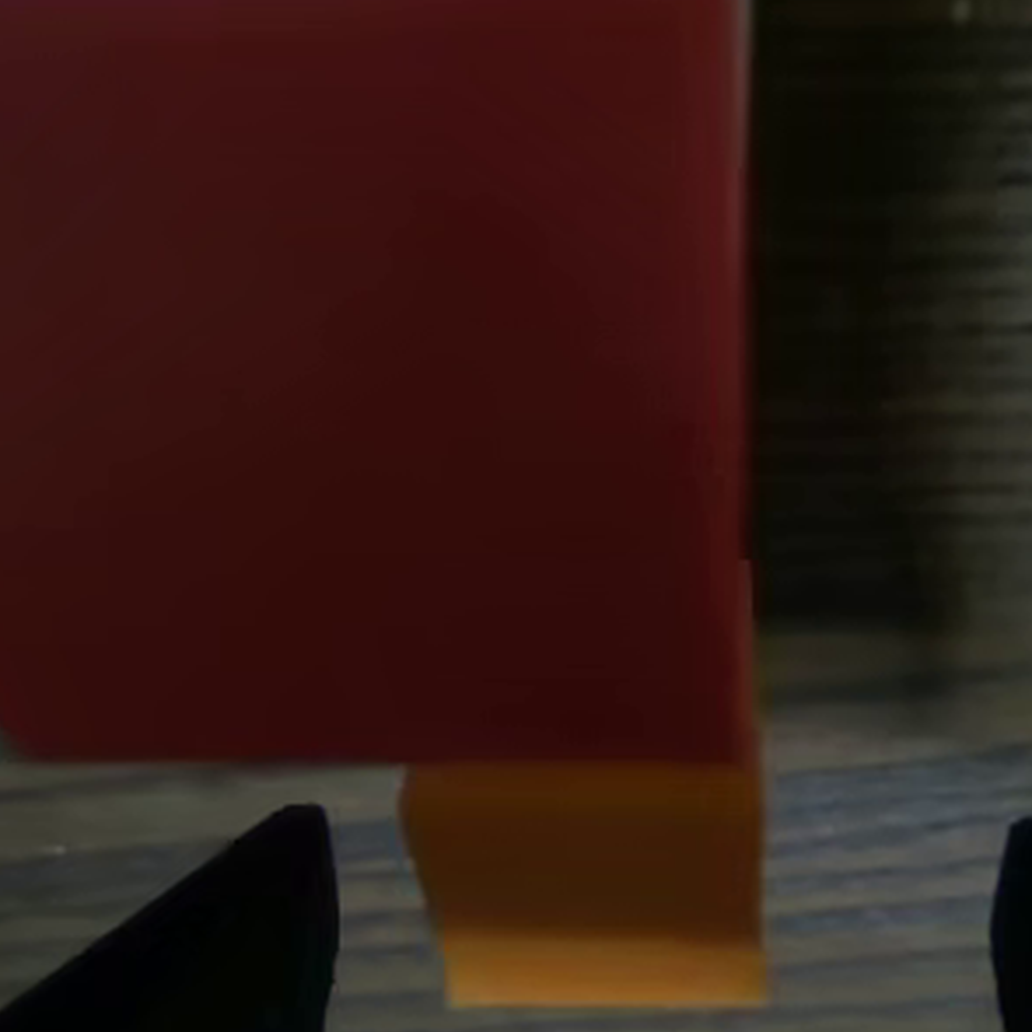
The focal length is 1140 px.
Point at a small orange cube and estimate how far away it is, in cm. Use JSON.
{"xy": [589, 879], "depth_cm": 8.2}
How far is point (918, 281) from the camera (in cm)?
8.4
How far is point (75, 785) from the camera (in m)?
0.116
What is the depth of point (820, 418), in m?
0.090
